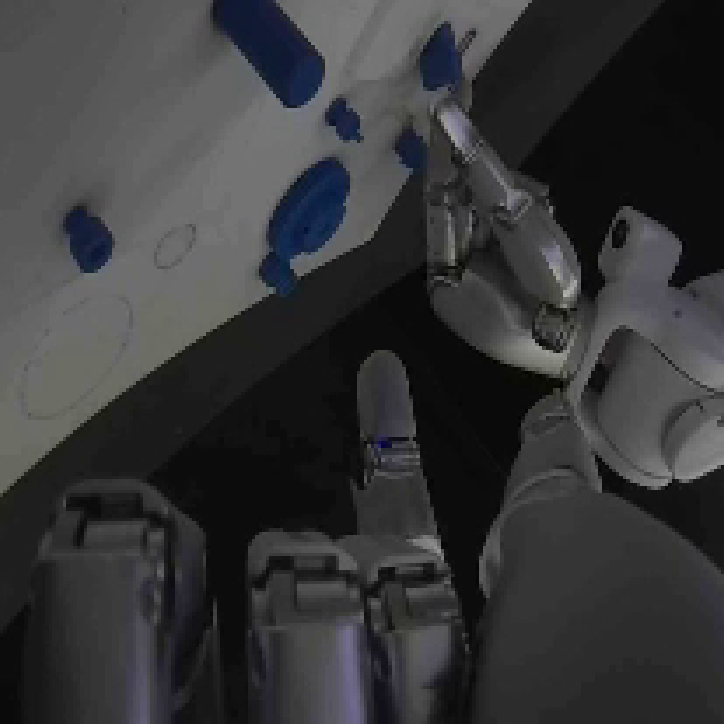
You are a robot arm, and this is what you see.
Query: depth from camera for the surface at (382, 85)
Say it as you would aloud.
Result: Twenty-seven centimetres.
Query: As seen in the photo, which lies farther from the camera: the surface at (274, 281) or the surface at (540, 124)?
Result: The surface at (540, 124).
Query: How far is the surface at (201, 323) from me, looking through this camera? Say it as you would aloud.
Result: Thirty centimetres.
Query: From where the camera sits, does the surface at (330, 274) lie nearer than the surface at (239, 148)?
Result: No.
